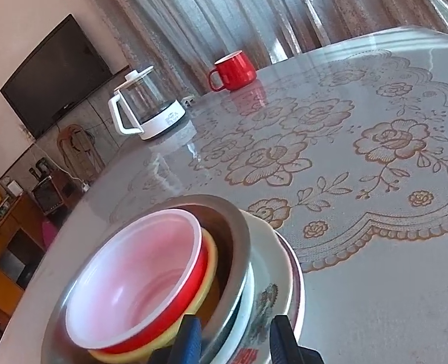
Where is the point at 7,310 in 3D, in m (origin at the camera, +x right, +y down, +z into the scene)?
(-1.958, 1.019, 2.024)

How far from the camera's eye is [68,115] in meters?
2.212

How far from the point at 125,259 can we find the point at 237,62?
2.069 ft

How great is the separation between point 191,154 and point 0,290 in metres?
2.645

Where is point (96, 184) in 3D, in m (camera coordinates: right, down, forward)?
(-0.322, -0.003, 0.727)

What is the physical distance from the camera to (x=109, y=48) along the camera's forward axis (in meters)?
1.900

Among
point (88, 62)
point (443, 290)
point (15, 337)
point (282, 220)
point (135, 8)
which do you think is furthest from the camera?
point (88, 62)

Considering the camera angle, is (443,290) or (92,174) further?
(92,174)

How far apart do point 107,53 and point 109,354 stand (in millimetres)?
2189

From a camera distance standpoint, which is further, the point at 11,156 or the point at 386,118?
the point at 11,156

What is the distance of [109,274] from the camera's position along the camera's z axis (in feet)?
0.727

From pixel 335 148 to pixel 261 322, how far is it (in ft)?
0.778

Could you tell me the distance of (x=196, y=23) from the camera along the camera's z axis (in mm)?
1728

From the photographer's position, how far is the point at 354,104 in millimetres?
400

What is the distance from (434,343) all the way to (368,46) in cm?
69.3

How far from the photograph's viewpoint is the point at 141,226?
9.09 inches

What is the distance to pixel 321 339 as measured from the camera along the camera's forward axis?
0.531 ft

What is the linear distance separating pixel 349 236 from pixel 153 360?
18.2 centimetres

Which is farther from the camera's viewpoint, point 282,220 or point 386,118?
point 386,118

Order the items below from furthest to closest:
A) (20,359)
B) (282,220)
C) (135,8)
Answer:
(135,8) > (20,359) > (282,220)

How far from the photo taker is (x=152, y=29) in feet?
5.841

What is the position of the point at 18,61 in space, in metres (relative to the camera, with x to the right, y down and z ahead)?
(-1.647, -1.081, 1.939)

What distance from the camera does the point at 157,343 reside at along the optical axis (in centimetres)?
14.2
